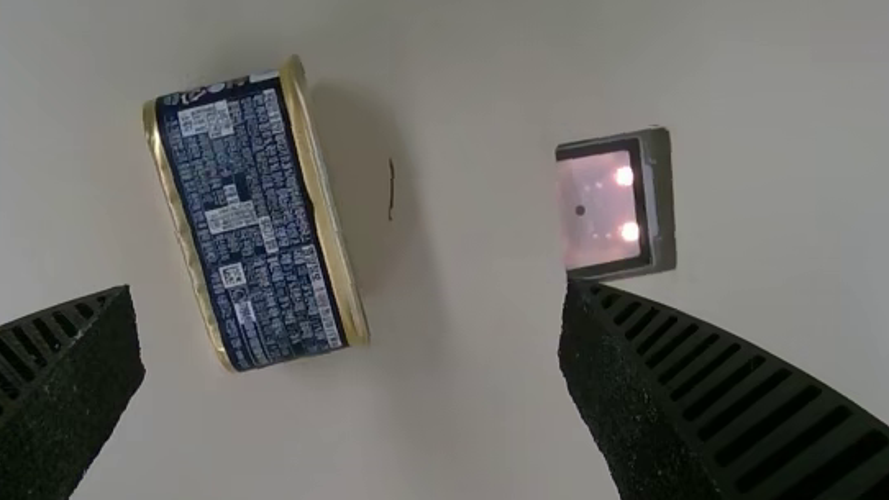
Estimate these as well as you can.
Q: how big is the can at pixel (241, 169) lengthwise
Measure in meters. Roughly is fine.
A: Approximately 0.09 m.
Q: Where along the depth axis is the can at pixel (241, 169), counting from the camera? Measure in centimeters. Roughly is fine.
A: Approximately 20 cm.
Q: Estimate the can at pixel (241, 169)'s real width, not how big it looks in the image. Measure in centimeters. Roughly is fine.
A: Approximately 5 cm.
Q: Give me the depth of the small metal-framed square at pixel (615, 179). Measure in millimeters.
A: Approximately 270 mm.
